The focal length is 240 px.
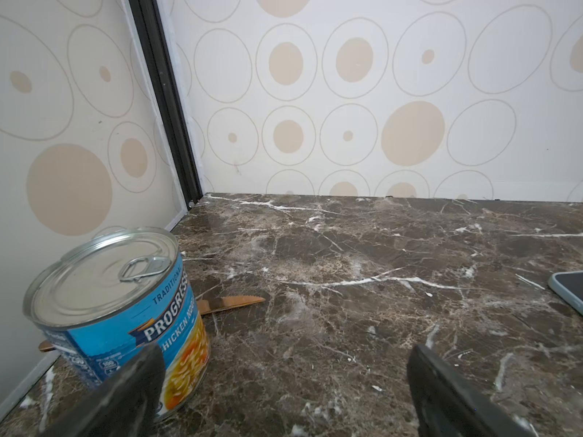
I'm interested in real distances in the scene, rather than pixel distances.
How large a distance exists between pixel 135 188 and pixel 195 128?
0.525 feet

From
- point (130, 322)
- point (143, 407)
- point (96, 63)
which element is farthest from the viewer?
point (96, 63)

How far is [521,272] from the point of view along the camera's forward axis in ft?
0.964

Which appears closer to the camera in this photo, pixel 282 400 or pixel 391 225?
pixel 282 400

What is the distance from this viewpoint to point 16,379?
23.9cm

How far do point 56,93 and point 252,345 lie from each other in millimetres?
340

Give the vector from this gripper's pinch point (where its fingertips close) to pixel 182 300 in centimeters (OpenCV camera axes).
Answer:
(-7.4, 0.4, 7.7)

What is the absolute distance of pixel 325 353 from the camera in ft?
0.728

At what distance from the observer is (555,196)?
0.460 meters

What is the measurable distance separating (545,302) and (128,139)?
1.859ft

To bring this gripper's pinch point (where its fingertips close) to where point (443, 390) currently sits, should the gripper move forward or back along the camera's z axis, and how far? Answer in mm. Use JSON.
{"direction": "back", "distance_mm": 19}

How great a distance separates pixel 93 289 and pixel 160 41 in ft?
1.342

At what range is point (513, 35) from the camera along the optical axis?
363 mm

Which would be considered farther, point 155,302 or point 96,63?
point 96,63

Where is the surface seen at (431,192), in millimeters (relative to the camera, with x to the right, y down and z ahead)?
(271, -47, 485)

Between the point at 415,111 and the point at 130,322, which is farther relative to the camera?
the point at 415,111

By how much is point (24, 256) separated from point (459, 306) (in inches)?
17.83

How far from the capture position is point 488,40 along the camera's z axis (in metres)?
0.369

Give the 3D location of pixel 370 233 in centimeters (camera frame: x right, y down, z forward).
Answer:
(11.5, 2.2, 36.5)

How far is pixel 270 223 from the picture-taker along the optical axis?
1.310 feet

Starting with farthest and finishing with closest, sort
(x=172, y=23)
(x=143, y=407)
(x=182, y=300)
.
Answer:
(x=172, y=23), (x=182, y=300), (x=143, y=407)

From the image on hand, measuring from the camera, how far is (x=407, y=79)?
403 millimetres

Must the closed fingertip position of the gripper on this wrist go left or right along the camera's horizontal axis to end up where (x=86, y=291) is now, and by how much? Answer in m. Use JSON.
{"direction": "left", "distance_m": 0.121}

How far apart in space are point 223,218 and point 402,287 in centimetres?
28.7

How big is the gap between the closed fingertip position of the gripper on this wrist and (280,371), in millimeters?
137

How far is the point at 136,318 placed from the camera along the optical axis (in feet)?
0.458

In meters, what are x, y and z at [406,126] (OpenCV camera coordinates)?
(0.202, -0.151, 0.437)
